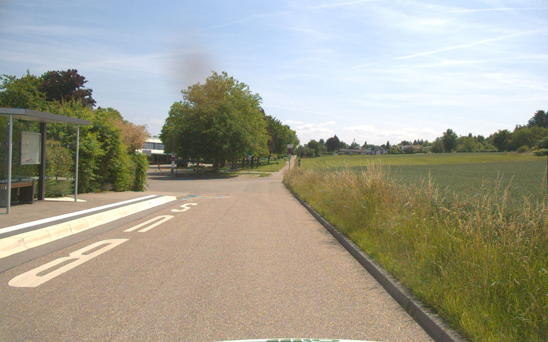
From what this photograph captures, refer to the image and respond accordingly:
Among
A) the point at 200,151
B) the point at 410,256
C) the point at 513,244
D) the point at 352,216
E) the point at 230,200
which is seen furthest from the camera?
the point at 200,151

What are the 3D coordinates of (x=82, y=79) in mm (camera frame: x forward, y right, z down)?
(60840, -25805, -11247)

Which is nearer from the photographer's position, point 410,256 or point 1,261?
point 410,256

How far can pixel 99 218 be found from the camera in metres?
12.1

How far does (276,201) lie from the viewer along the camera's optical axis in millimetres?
20803

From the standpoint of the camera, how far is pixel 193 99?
7975 cm

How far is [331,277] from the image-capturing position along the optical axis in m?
6.54

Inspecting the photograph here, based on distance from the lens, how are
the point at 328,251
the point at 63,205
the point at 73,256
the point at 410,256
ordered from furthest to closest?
the point at 63,205, the point at 328,251, the point at 73,256, the point at 410,256

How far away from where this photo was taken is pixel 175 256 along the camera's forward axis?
312 inches

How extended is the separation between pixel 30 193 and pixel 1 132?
1.93 meters

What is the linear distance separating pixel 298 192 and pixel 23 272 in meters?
19.0

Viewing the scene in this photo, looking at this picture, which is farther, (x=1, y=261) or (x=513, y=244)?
(x=1, y=261)

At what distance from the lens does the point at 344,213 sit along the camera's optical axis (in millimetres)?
11130

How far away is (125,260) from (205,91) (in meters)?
74.1

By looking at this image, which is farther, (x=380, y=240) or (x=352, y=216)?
(x=352, y=216)

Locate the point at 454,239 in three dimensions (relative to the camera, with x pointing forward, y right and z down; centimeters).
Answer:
(565, 216, 84)

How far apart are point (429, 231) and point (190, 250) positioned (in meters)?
4.32

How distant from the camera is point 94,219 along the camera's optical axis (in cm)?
1176

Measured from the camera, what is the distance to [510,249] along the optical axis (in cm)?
445

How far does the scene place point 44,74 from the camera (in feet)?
212

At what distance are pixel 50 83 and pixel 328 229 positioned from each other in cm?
5659

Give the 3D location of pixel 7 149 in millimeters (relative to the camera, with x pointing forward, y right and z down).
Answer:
(11185, -6569, -441)

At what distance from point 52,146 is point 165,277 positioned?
11.0 metres
